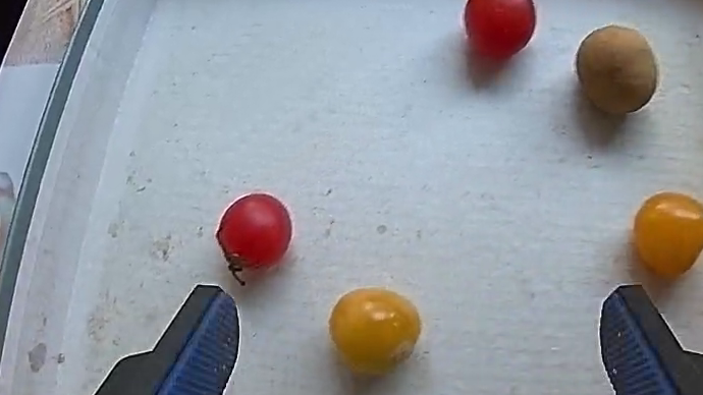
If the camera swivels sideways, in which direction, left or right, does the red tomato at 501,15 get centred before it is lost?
Right
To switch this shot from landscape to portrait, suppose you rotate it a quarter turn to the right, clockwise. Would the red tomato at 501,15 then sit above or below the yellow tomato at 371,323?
Below
